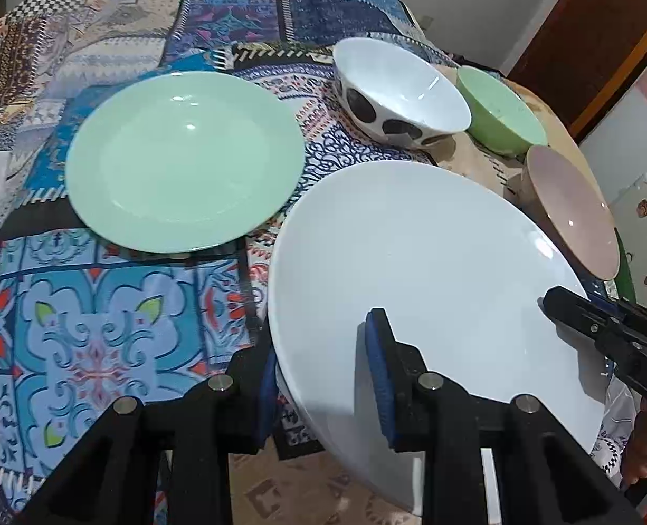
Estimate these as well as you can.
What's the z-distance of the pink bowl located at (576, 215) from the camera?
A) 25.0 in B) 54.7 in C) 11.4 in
C) 11.4 in
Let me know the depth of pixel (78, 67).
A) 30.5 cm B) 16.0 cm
A) 30.5 cm
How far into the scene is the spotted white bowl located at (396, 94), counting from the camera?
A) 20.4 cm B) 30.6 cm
B) 30.6 cm
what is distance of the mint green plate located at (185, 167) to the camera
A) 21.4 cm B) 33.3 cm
A) 21.4 cm
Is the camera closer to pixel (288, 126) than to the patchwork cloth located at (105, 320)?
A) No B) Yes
A) No
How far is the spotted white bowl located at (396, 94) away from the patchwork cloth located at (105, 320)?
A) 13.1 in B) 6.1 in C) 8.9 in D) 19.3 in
A) 13.1 in
